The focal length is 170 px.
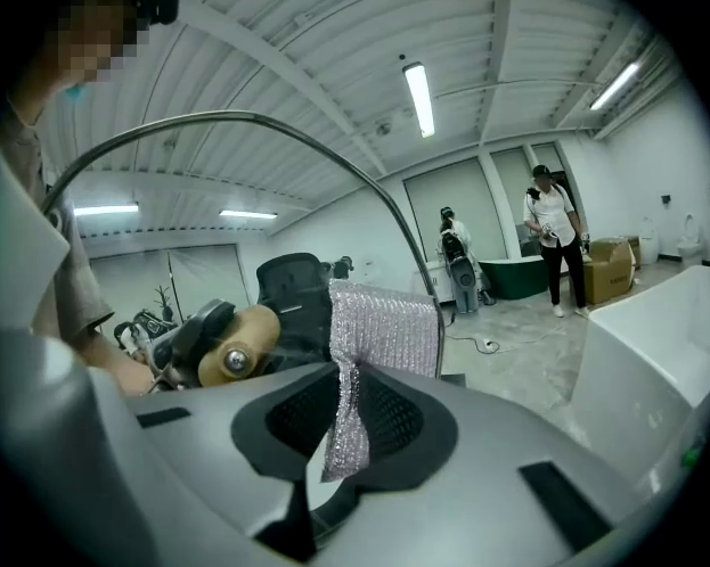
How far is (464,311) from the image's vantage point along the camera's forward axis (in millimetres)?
2279

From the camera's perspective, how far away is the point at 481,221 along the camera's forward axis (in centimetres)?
265.8

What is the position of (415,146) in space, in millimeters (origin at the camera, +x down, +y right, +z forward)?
(-2415, 1074, 2456)

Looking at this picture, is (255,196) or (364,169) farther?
(364,169)

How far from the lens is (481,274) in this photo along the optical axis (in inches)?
97.28

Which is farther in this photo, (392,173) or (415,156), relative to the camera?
(392,173)

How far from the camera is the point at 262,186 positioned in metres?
2.552

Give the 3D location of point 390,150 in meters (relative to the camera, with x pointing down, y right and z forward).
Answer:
(-2.292, 0.618, 2.500)

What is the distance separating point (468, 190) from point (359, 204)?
2220mm

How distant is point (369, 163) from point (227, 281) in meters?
4.305

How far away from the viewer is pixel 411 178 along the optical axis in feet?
9.904

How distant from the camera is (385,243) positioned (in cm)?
343.8

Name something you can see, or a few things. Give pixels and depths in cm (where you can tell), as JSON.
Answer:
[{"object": "knob", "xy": [233, 344], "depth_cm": 8.7}, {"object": "silvery scrub cloth", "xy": [375, 333]}]

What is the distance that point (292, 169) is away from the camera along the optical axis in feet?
7.823

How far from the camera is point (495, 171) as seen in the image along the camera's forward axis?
223.9 centimetres

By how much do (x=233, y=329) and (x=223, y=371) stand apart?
0.027 meters

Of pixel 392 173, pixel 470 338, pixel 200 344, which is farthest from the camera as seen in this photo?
pixel 392 173

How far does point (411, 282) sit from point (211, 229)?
487.6cm
